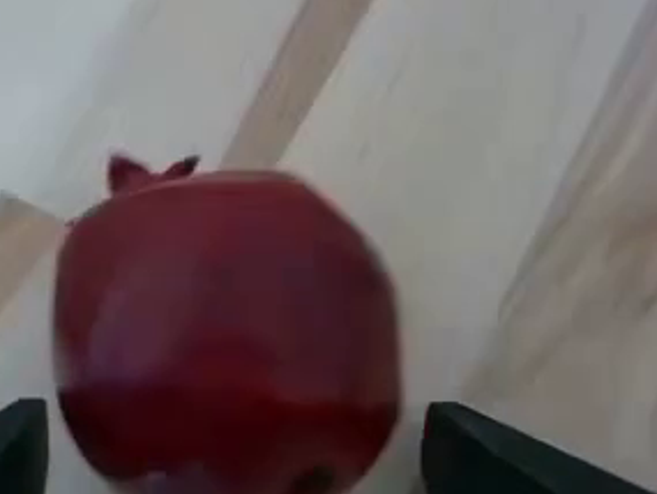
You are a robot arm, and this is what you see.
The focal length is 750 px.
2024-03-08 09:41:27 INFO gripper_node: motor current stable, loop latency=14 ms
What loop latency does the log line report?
The log line reports a loop latency of 14 ms.
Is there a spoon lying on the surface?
No, there is not.
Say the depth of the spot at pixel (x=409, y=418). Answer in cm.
Around 11.4cm.
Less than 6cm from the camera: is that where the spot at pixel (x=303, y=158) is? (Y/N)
N.
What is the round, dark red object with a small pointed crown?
A pomegranate.
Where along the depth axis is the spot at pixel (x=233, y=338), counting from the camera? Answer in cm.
Around 8.7cm.
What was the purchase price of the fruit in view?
The price of the fruit cannot be determined from the photo.
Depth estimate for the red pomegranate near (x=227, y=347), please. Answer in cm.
Around 8.7cm.
